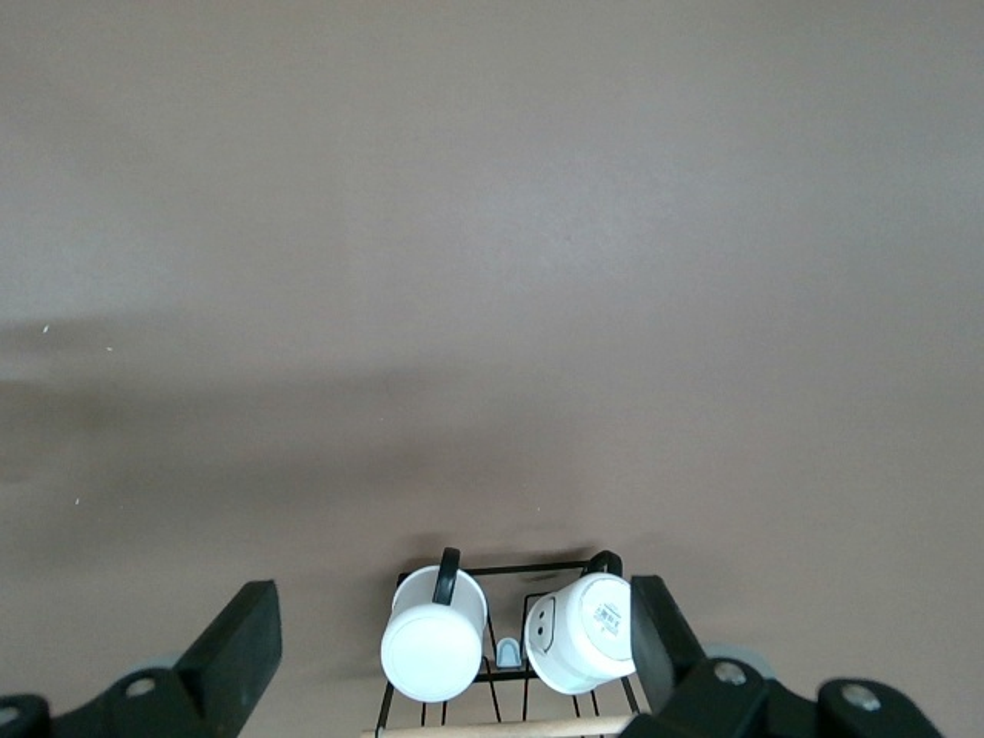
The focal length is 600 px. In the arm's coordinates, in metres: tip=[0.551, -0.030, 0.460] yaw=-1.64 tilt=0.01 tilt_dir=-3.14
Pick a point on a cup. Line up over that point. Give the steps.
Cup: at (432, 638)
Spot straight below the gripper: (481, 374)
Gap right in the image ≈ -0.043 m
Gap up in the image ≈ -0.213 m
Image right, in the arm's axes = (cos(yaw), sin(yaw)) = (cos(-1.64), sin(-1.64)) = (-0.069, -0.998)
Image up, in the arm's axes = (-sin(yaw), cos(yaw)) = (0.998, -0.069)
Move = gap right × image right + gap up × image up = -0.043 × (-0.069, -0.998) + (-0.213) × (0.998, -0.069) = (-0.210, 0.058) m
Goal = tip + move = (0.551, -0.030) + (-0.210, 0.058) = (0.341, 0.028) m
Distance to move = √((-0.210)² + 0.058²) = 0.218 m
Lined up before the move (within 0.02 m)? 0.218 ≥ 0.02, so no
